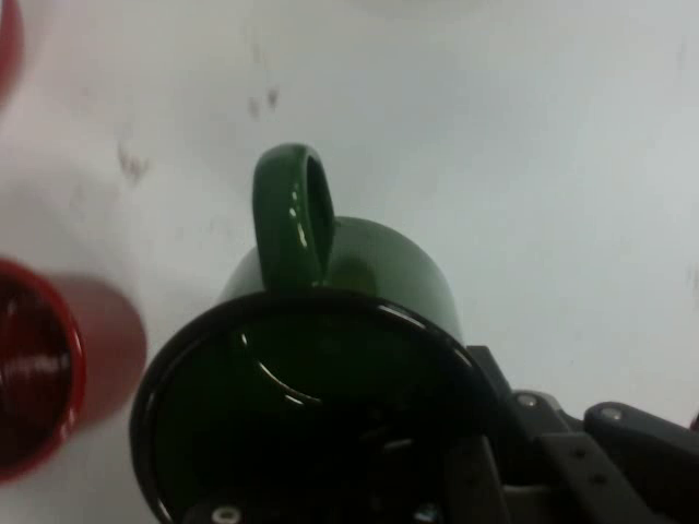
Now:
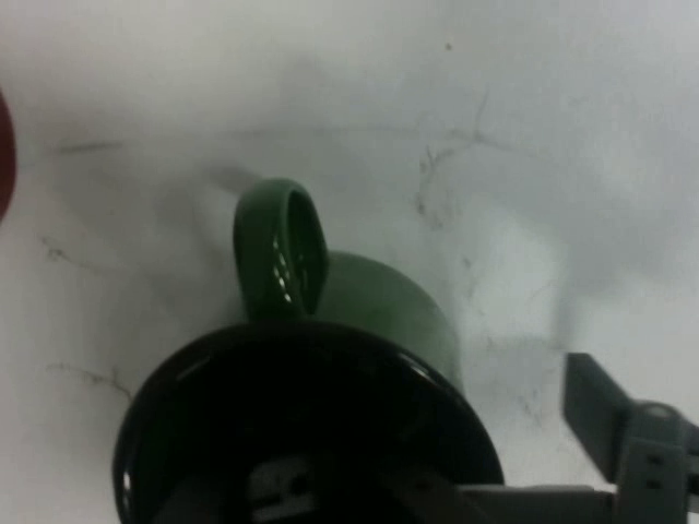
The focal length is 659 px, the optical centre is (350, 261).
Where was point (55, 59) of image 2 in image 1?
[180, 291]
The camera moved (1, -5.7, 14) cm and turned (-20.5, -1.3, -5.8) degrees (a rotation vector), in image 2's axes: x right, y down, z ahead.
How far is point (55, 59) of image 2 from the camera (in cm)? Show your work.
In image 1: (180, 291)
Lens distortion: small
Corrected for the turn = (180, 291) rotated by (20.5, 1.3, 5.8) degrees = (197, 31)
Disparity in x = 197 - 55 = 142 px
Pixels from centre = 197 - 350 = -153 px
Depth = (focal length × move right - pixels from centre × move ahead) / disparity = (659 × 1 - (-153) × 14) / 142 = (659 - (-2142)) / 142 = 2801 / 142 = 19.7 cm
